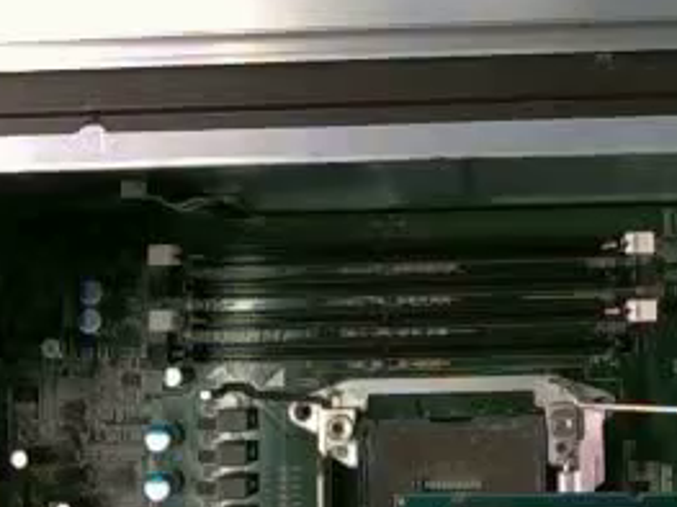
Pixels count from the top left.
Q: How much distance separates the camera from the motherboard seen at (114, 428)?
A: 34.1 centimetres
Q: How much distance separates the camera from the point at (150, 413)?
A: 33.9 centimetres
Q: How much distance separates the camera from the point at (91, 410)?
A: 34.2 centimetres
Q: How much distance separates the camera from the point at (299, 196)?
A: 33.4 centimetres
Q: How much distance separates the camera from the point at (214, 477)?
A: 33.4 centimetres
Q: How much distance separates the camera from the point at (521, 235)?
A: 32.3 centimetres
